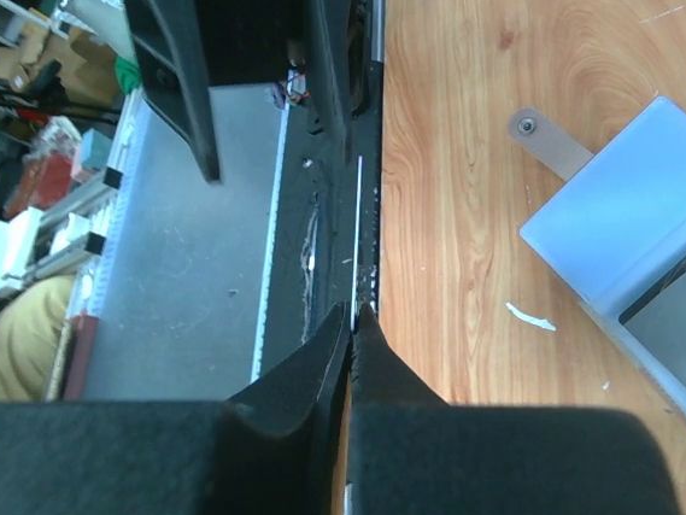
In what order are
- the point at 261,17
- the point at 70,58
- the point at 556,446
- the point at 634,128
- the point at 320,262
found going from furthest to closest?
the point at 70,58 > the point at 320,262 > the point at 634,128 > the point at 261,17 > the point at 556,446

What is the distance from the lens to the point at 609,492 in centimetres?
2.9

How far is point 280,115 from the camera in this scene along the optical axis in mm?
546

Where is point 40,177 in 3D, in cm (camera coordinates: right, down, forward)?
(-189.8, -50.3, 335.0)

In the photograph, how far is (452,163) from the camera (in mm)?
364

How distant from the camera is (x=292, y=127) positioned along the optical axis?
520mm

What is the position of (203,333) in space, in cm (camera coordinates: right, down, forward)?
(-13.3, 7.3, 50.8)

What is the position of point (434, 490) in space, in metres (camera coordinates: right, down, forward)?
(0.005, 0.014, 0.030)

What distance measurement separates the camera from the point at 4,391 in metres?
0.862

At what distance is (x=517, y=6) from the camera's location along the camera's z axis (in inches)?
14.59

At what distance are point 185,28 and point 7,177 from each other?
4.373 metres

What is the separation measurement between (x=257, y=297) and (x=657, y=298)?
1.058 feet

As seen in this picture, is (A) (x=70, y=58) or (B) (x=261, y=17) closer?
(B) (x=261, y=17)

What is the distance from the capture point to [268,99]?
57.6cm

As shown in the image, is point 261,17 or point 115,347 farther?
point 115,347

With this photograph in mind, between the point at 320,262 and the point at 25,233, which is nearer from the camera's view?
the point at 320,262

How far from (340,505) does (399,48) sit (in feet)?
1.463

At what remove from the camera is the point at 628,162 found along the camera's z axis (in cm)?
24.7

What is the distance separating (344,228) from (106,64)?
3.695m

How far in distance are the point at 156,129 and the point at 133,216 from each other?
0.144 meters

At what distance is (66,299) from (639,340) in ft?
2.607

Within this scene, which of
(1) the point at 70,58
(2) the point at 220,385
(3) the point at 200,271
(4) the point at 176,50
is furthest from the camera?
(1) the point at 70,58

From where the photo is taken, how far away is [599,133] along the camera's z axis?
29.3cm
